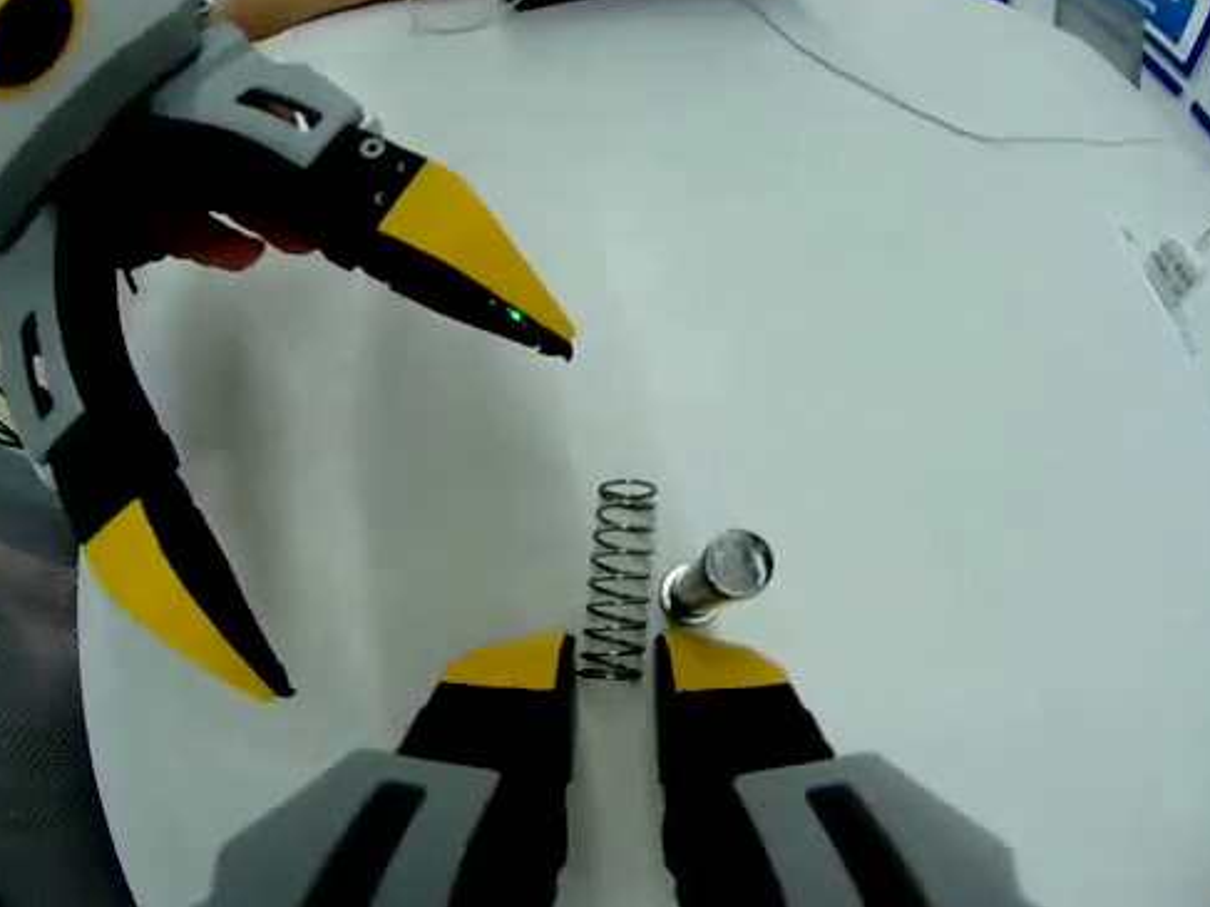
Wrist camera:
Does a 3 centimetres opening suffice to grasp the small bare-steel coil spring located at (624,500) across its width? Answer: Yes
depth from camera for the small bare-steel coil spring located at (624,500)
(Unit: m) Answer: 0.138 metres
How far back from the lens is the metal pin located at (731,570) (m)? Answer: 0.076 metres
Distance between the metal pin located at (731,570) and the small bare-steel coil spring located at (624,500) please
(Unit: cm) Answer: 6.4 centimetres
